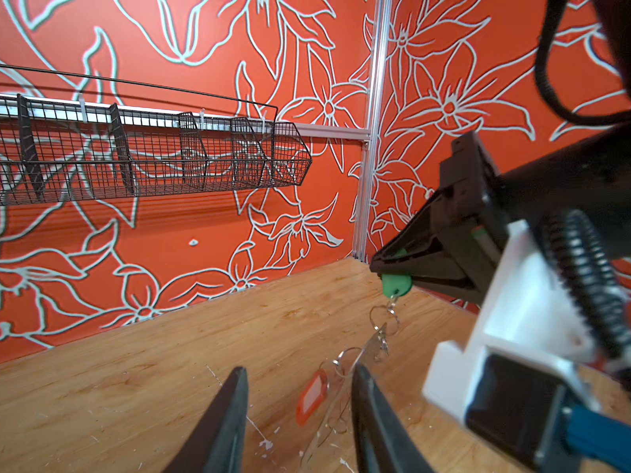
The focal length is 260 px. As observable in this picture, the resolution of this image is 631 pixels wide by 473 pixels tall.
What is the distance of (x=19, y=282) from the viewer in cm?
42.9

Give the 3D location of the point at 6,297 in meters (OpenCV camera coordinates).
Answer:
(-0.536, 0.100, 0.424)

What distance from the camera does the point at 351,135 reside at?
826mm

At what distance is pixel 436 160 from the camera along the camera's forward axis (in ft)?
2.538

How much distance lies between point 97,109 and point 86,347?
15.72 inches

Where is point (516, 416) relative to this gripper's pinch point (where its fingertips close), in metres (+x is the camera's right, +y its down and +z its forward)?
(0.078, 0.013, 0.006)

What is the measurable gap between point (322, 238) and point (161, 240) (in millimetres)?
493

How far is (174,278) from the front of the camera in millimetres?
605

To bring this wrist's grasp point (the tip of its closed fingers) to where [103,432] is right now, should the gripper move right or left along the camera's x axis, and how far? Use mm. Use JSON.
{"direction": "left", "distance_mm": 275}

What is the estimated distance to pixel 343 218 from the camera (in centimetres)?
94.0

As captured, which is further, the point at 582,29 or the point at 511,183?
the point at 582,29

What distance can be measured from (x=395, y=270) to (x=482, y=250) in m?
0.066

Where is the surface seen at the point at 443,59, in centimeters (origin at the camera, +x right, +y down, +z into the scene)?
(33.5, -43.7, 71.2)

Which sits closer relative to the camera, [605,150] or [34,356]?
[605,150]

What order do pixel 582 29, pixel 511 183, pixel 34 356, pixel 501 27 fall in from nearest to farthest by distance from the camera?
1. pixel 511 183
2. pixel 34 356
3. pixel 582 29
4. pixel 501 27

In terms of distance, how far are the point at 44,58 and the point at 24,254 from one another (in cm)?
30.5

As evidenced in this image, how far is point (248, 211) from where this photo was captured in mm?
688

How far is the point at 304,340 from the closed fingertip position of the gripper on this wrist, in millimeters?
467

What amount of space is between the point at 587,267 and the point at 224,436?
13.4 centimetres

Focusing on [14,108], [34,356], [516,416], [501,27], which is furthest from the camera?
[501,27]

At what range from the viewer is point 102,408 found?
1.208 feet

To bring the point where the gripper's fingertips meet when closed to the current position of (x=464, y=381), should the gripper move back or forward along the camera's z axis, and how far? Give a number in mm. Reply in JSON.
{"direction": "forward", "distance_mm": 22}

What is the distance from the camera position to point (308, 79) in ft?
2.263

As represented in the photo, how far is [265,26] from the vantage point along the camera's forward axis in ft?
1.883

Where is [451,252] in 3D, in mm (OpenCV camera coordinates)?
(75, 8, 153)

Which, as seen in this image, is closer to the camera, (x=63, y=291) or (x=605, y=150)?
(x=605, y=150)

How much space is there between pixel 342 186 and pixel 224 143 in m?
0.431
